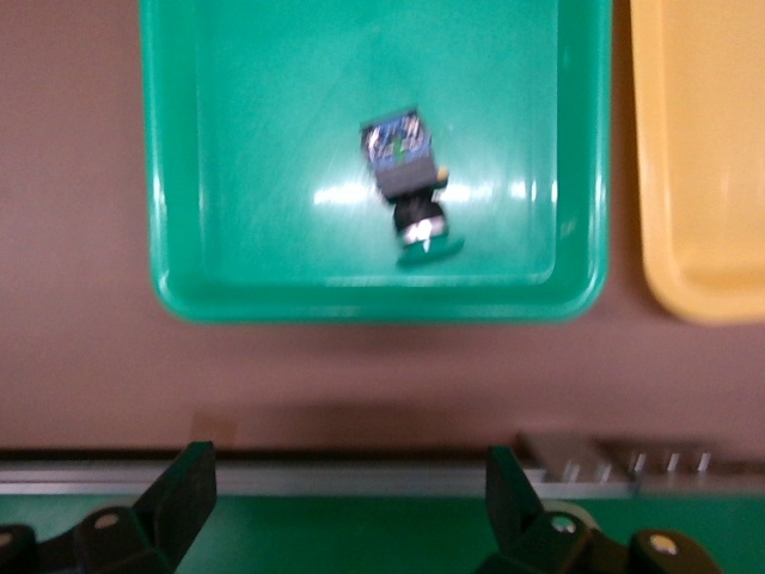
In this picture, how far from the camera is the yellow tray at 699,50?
Around 25.4 cm.
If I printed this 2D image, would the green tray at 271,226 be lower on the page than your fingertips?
No.
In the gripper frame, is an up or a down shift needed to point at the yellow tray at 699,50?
Shift up.
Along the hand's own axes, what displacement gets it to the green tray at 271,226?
Shift 5.6 cm to the left, 8.3 cm up and 12.5 cm forward.
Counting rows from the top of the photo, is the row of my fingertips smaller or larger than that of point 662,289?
The row number is larger for the fingertips.
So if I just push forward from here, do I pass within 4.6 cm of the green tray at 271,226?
No
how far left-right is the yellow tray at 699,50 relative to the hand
It comes to 18.6 cm to the right.
